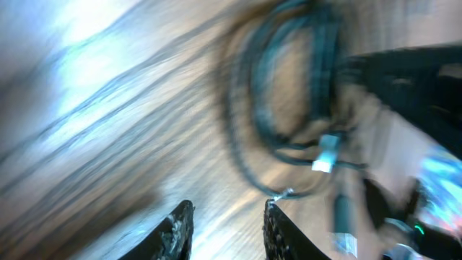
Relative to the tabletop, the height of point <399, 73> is 57 millimetres.
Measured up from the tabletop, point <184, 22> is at 0 millimetres.
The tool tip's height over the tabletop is 26 millimetres.
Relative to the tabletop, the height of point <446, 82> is 77 millimetres.
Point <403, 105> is 61 millimetres above the tabletop.
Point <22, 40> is 0 millimetres above the tabletop.
